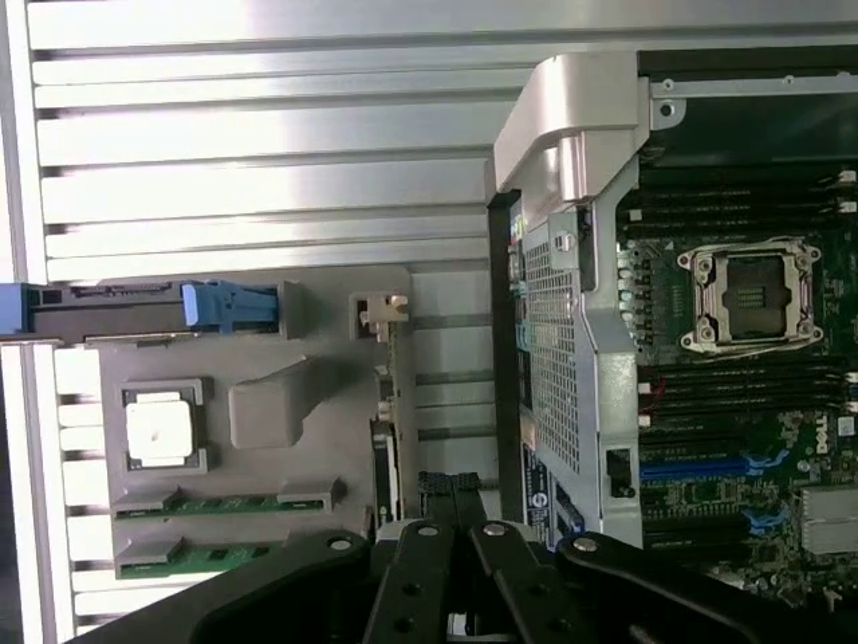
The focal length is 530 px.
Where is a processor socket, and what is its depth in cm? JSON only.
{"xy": [752, 287], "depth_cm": 36.0}
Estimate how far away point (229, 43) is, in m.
0.367
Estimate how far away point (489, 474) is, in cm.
38.2
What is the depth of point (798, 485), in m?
0.369
